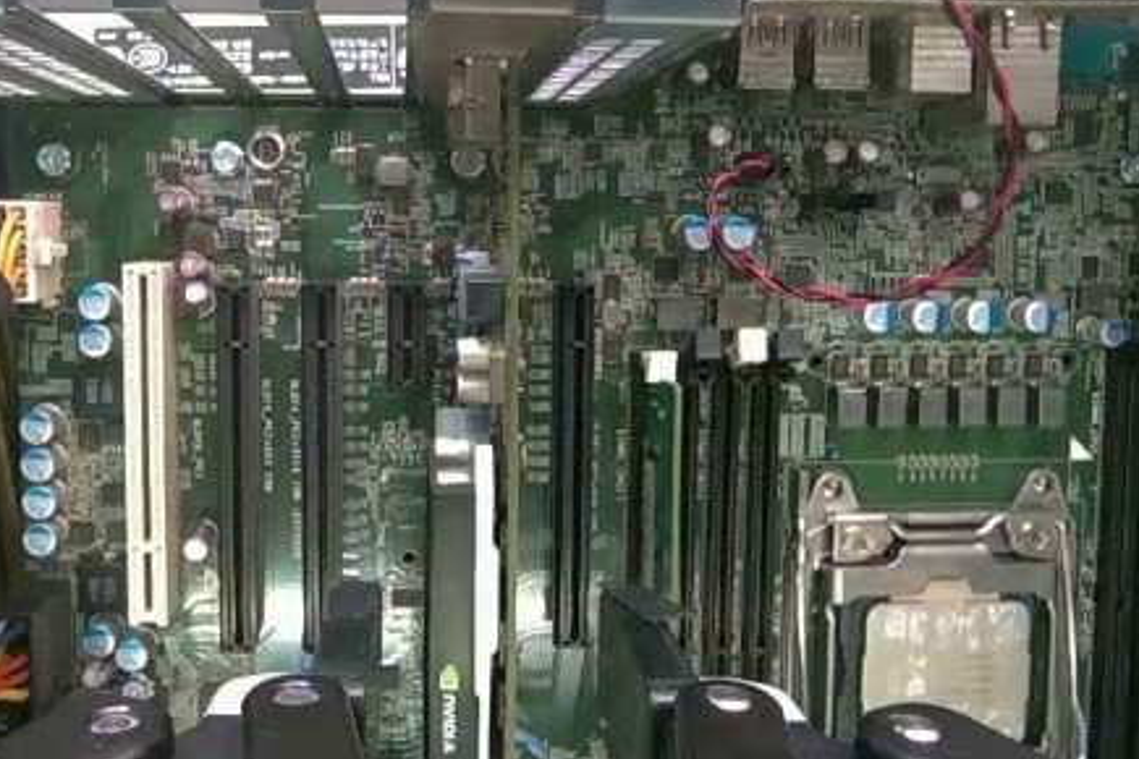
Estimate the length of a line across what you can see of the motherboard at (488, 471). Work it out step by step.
Physical size ≈ 27.5 cm
Opposite edges: (24, 500), (1130, 433)
Apparent size = √((1130 - 24)² + (500 - 433)²) = 1108 px
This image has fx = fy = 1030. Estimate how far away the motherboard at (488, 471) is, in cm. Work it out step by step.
Distance from the camera = focal length · physical size / apparent size = 1030 · 27.5 / 1108 = 25.6 cm
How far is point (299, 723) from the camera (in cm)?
9.8
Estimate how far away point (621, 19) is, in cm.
14.5
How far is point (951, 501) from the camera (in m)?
0.26
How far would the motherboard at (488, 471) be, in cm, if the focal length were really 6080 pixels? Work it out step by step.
Distance from the camera = focal length · physical size / apparent size = 6080 · 27.5 / 1108 = 150.9 cm
